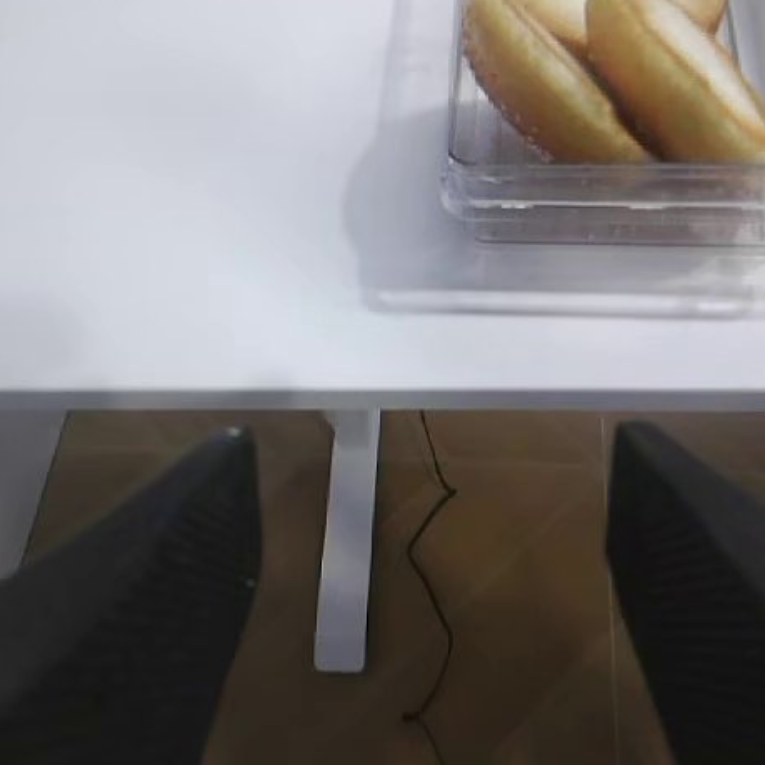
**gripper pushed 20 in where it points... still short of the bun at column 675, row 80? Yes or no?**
No.

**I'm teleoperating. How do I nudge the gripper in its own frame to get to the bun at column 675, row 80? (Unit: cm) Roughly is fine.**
It's 8 cm right, 5 cm up and 15 cm forward.

